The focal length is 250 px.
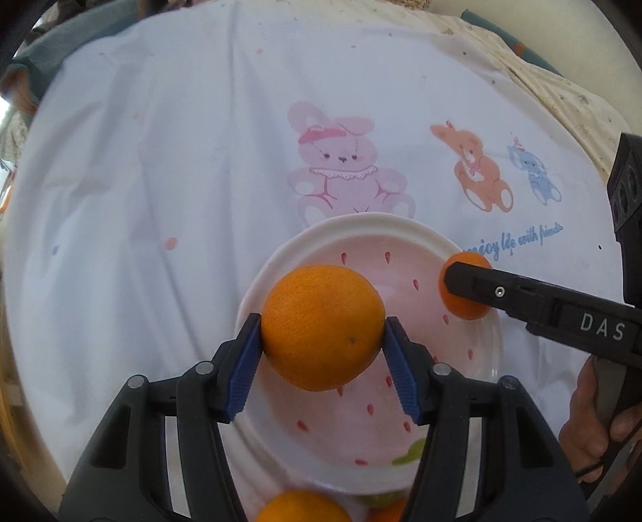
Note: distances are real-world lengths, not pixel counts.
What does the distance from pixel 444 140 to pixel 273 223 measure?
0.754 feet

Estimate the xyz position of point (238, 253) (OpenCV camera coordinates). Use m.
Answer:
(-0.059, -0.003, 0.167)

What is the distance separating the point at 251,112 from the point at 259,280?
0.581 feet

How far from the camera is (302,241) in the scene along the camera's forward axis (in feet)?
0.538

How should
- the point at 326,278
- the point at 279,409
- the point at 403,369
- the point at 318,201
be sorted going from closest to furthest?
the point at 403,369
the point at 326,278
the point at 279,409
the point at 318,201

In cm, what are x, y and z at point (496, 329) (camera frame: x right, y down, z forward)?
(14.2, 5.9, 15.8)

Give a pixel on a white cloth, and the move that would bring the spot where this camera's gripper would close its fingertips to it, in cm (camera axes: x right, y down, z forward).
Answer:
(161, 181), offset (-13.6, -10.0, 4.0)

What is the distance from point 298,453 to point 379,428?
0.203 ft

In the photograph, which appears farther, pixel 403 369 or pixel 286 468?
pixel 286 468

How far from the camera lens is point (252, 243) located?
0.172 m

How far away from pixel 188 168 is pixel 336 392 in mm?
211

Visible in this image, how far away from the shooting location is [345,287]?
10.8 centimetres

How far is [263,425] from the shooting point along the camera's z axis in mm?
116

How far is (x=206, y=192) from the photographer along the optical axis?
17.6 centimetres

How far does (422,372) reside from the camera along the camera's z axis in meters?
0.074

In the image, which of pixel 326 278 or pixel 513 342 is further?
pixel 513 342

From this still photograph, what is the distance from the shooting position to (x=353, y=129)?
9.23 inches

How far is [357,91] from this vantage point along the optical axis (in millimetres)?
260
